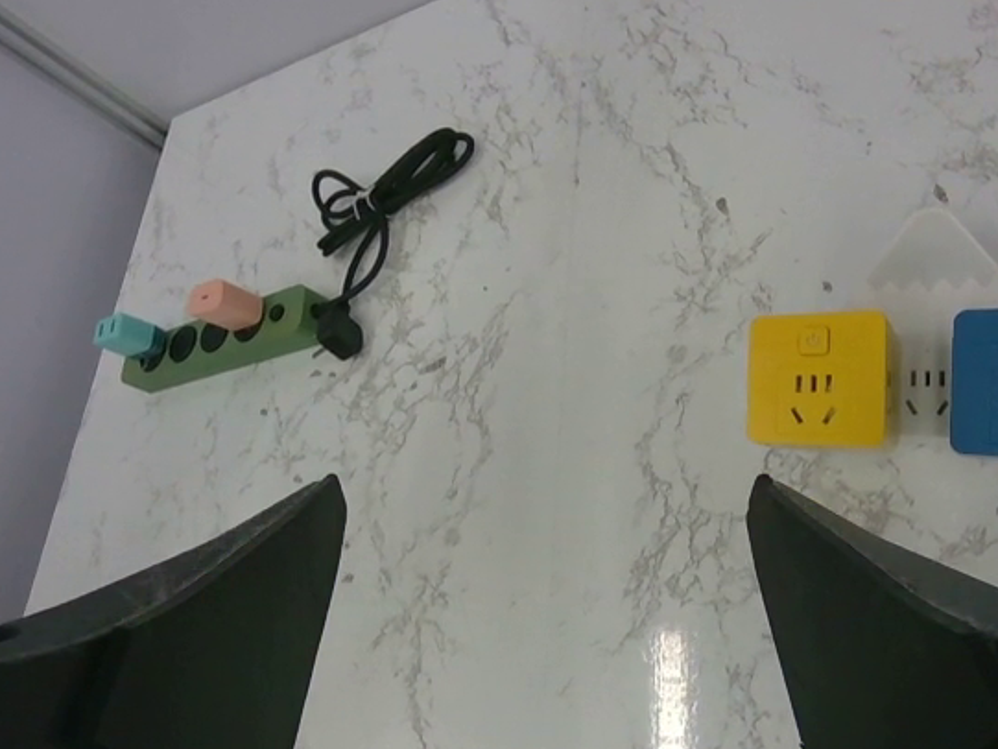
Q1. closest to cam between the yellow socket block at 819,368 and the green power strip?
A1. The yellow socket block is closest.

Q2. Hey, how wide's the yellow socket block at 819,368? [millimetres]
A2. Probably around 59 mm.

Q3. Tell me the distance from the viewpoint to the teal plug. [millimetres]
A3. Estimated at 648 mm.

